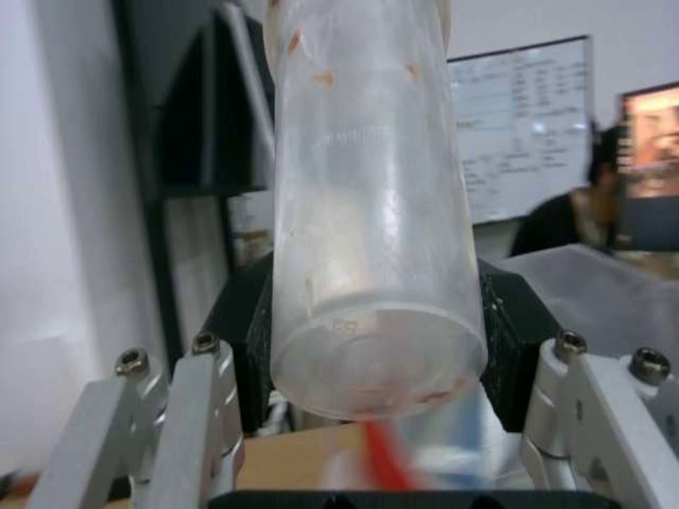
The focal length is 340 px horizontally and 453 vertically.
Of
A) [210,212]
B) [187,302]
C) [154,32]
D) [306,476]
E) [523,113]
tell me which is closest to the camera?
[306,476]

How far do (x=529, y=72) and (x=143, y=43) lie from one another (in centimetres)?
239.7

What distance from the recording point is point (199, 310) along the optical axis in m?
1.082

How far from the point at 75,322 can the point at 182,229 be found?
1.213 ft

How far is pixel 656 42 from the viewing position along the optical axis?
233.0 centimetres

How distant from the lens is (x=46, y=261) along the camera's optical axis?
2.221 ft

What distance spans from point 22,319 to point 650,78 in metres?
3.413

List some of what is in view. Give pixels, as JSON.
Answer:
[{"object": "cup", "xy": [371, 211]}]

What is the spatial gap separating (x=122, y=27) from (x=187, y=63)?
17.7cm

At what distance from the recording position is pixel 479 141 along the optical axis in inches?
92.51

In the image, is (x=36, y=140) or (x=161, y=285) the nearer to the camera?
(x=36, y=140)

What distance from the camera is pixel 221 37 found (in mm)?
993

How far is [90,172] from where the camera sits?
743mm

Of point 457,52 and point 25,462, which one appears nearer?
point 25,462

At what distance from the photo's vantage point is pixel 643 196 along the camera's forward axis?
3.298ft

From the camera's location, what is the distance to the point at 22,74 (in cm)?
64.1

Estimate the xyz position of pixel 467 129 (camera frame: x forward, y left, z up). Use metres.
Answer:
(2.347, -0.872, 0.659)

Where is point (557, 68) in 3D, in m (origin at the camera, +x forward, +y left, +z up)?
(2.296, -1.470, 0.955)
